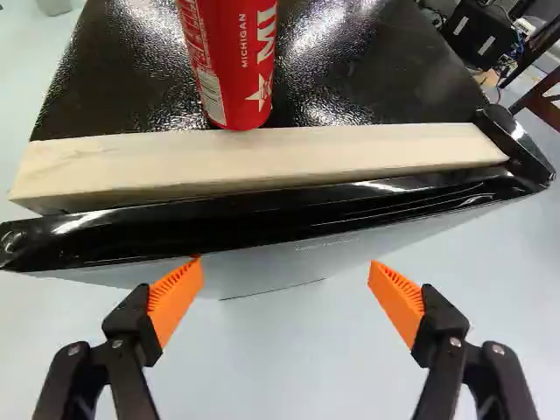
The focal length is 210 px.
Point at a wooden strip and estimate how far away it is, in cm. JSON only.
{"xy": [262, 155], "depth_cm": 17.5}
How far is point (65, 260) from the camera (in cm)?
14.7
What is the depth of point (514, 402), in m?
0.076
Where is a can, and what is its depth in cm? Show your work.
Pixel: (228, 66)
Edges: (192, 65), (273, 65)
Size in pixels = 273 − 192 = 81 px
True size ≈ 5.5 cm
Depth = focal length × true size / size in pixels = 210 × 5.5 / 81 = 14.3 cm
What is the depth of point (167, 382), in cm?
70.3
